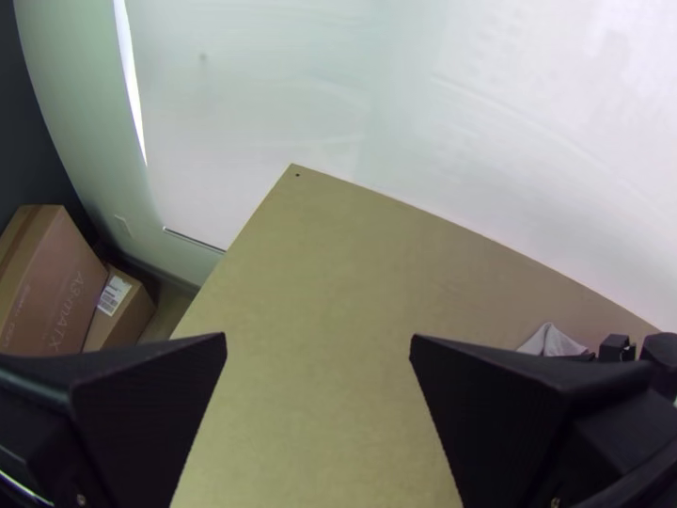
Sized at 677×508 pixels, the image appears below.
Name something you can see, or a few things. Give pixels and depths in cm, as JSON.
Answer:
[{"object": "large cardboard box", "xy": [41, 248], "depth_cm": 64.2}, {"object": "white label", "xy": [113, 294], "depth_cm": 100.6}, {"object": "smaller cardboard box", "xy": [136, 315], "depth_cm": 107.7}]

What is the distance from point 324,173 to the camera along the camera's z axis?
1.908 ft

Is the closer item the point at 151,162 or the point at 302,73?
the point at 302,73

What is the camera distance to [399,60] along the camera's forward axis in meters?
0.391

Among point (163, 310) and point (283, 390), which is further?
point (163, 310)

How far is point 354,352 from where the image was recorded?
14.93 inches

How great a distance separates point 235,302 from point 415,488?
31.4 centimetres

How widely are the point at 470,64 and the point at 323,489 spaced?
0.547m

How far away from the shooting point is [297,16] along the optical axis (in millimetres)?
373

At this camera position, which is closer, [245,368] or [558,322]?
[245,368]

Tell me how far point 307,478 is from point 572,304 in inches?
20.70

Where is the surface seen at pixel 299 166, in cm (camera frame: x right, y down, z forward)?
(-6.8, -15.5, 56.3)

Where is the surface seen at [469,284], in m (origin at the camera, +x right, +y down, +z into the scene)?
(0.201, 0.046, 0.469)

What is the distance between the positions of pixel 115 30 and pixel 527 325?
0.949 metres

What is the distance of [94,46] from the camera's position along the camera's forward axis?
0.465 metres

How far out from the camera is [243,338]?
0.366 m

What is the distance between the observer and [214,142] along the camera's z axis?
1.982 feet

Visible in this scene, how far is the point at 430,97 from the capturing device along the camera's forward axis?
41.8 centimetres
